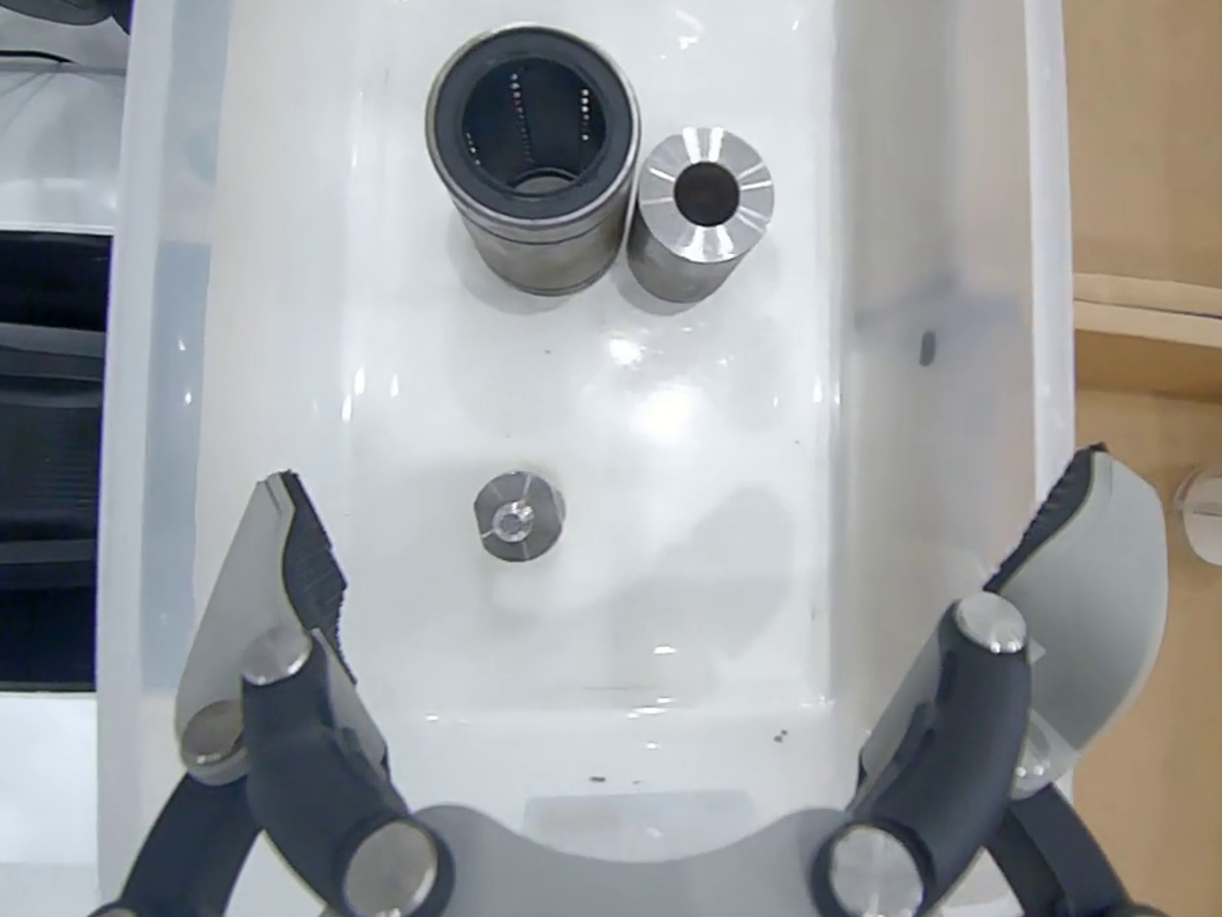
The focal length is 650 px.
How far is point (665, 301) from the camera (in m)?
0.229
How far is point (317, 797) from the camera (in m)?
0.068
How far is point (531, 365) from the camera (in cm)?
22.4
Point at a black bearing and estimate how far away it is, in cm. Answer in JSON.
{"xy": [535, 150], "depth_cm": 19.1}
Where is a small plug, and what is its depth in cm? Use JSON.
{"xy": [520, 520], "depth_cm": 17.0}
